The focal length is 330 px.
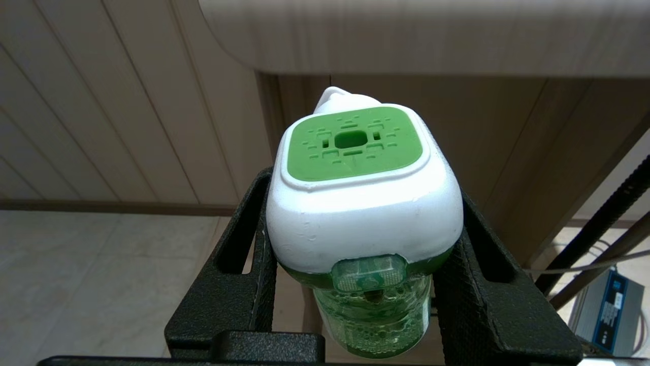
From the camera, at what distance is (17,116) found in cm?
78.2

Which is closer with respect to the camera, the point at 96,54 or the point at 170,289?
the point at 96,54

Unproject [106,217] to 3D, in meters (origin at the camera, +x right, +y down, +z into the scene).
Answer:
(-0.682, 0.090, 1.015)

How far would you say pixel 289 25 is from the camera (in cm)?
18.2

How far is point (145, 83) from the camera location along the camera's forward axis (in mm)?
679

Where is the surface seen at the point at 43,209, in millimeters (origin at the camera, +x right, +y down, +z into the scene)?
(-914, 66, 1054)

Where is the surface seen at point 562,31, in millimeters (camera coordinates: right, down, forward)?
(123, -82, 172)

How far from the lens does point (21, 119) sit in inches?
30.98

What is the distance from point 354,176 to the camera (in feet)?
0.22

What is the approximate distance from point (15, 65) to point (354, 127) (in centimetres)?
91.8

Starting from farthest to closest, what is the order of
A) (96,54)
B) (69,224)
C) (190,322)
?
(69,224), (96,54), (190,322)

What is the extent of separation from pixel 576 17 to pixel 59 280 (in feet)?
3.84

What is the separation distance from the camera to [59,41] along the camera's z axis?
0.63 metres

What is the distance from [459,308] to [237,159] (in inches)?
31.03

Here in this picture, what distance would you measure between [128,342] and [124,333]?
0.089 ft

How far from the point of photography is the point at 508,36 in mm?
176

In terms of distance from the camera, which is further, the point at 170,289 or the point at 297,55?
the point at 170,289

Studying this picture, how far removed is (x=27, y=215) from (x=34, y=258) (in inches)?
7.80

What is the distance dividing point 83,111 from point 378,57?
81.5 cm

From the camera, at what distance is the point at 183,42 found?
0.60 metres

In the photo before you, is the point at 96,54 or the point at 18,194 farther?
the point at 18,194

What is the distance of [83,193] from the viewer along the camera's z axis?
3.223ft

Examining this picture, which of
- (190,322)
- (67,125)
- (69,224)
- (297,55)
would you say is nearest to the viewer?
(190,322)
